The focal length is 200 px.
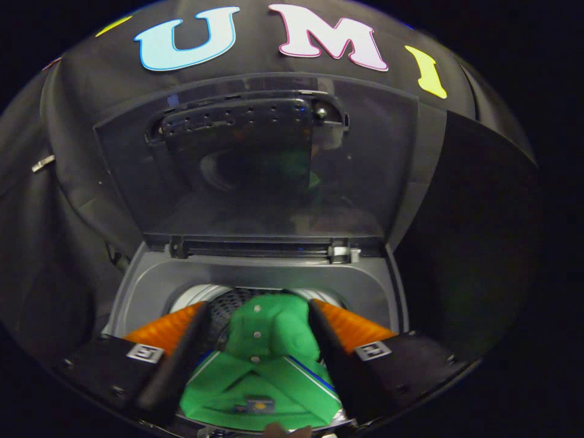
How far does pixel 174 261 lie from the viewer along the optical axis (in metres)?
0.238

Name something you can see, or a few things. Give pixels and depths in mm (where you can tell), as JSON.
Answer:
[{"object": "washer", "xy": [152, 286], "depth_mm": 216}, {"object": "lid", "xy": [255, 164], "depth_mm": 190}, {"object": "folded shirt", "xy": [261, 371]}, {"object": "drum", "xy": [222, 304]}]

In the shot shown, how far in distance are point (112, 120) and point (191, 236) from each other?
0.722 ft

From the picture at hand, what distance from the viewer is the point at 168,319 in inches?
3.72

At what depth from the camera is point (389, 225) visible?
0.781ft

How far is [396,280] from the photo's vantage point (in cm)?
20.7

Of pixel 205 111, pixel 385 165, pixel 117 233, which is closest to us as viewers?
pixel 205 111

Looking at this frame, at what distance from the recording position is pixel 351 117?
0.164m

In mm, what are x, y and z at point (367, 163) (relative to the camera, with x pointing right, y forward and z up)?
(81, 194, 66)

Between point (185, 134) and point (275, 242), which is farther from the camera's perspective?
point (275, 242)

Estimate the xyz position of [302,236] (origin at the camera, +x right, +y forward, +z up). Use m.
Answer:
(0.013, 0.251, -0.025)

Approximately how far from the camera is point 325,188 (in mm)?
211

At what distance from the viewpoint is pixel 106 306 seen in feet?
2.051

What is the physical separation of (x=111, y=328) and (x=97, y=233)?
82.5 cm

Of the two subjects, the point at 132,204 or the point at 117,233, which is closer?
the point at 132,204

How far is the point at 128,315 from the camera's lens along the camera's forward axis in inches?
6.24

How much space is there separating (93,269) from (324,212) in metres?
1.090

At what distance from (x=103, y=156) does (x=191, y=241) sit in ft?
0.640
